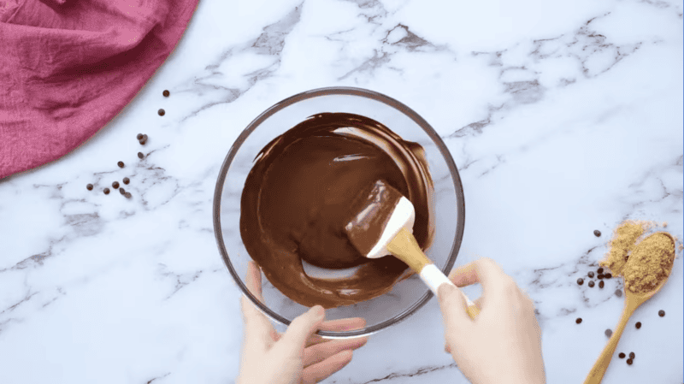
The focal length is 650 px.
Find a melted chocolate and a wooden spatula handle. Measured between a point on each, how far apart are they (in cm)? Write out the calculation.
Melted chocolate: pixel (324, 202), depth ~ 59.2 cm
Wooden spatula handle: pixel (423, 265), depth ~ 54.2 cm
Offset across the image ~ 9.9 cm
Depth offset = 59.2 - 54.2 = 5.0 cm
Straight-line distance = sqrt(offset across the image**2 + depth offset**2) = sqrt(9.9**2 + 5.0**2) = 11.1 cm
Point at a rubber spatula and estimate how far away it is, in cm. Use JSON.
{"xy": [392, 233], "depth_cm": 55.9}
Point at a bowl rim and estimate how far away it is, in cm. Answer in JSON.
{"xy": [338, 93], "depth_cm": 55.7}
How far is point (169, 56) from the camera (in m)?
0.64
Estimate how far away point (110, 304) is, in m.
0.65
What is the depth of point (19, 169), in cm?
63.7
